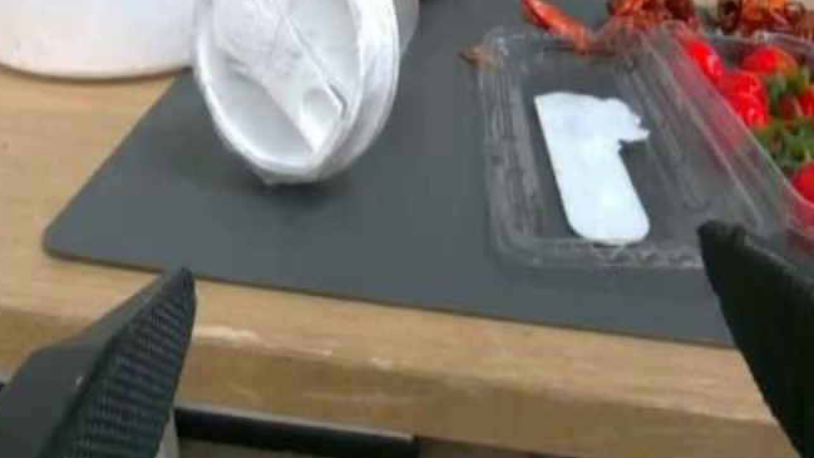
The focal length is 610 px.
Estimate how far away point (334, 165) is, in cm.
25.4
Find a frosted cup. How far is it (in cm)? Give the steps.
Location: (299, 37)
Edges: (195, 14), (399, 73)
Size in the image = √((399 - 195)² + (73 - 14)²) = 212 px
True size ≈ 8.5 cm
Distance = focal length × true size / size in the image = 610 × 8.5 / 212 = 24.5 cm
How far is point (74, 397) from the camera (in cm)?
8.0
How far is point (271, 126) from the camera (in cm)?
25.0
